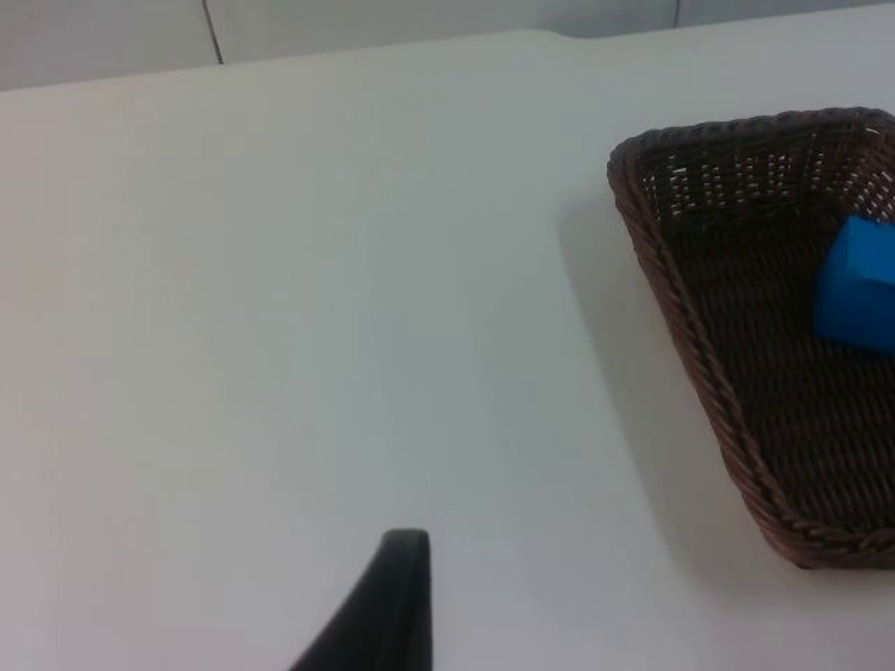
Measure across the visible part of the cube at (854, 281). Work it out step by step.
Real size ≈ 7.2 cm
Edges: (854, 215), (854, 345)
Apparent size = 345 − 215 = 130 px
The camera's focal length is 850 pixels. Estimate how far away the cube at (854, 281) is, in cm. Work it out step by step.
Depth = focal length × real size ÷ apparent size = 850 × 7.2 ÷ 130 = 47.1 cm
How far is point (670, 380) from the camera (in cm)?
49.6
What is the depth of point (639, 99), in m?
0.678
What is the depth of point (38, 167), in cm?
64.8
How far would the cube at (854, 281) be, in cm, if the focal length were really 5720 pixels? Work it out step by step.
Depth = focal length × real size ÷ apparent size = 5720 × 7.2 ÷ 130 = 316.8 cm
